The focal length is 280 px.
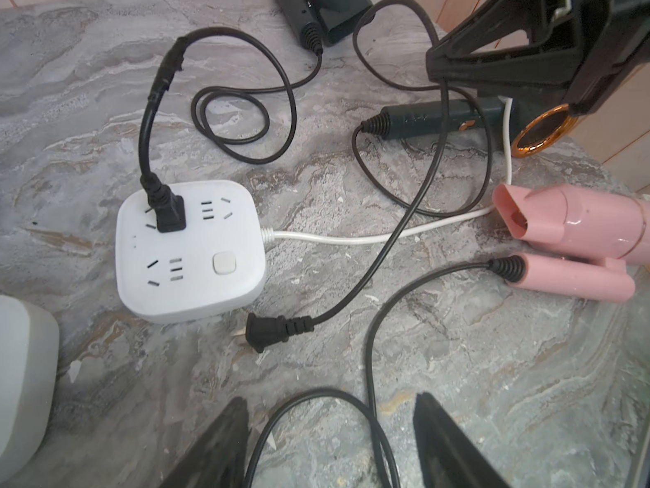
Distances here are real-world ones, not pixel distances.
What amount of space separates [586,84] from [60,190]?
0.363 meters

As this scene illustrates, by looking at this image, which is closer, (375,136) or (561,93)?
(561,93)

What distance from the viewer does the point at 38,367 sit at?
0.163 metres

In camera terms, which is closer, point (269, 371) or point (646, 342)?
point (269, 371)

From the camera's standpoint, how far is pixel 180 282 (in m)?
0.188

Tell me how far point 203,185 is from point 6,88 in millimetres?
216

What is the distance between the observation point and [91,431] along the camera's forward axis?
16.9 cm

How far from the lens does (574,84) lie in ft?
0.475

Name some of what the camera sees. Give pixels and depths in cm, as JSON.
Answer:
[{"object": "dark blow dryer", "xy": [426, 119], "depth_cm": 31.0}, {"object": "loose plug", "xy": [265, 333], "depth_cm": 19.3}]

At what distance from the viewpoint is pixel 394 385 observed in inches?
8.32

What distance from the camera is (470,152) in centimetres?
34.6

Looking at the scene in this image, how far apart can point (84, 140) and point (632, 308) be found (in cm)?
56.4

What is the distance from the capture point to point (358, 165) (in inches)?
11.84

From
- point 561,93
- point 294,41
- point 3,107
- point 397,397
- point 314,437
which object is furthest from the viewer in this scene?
point 294,41

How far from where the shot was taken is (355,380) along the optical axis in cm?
20.8

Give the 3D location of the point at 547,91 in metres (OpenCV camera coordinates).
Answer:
(0.127, -0.082, 0.157)

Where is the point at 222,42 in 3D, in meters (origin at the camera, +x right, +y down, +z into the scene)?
(-0.124, -0.227, 0.343)

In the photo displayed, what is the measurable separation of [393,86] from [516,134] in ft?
0.532
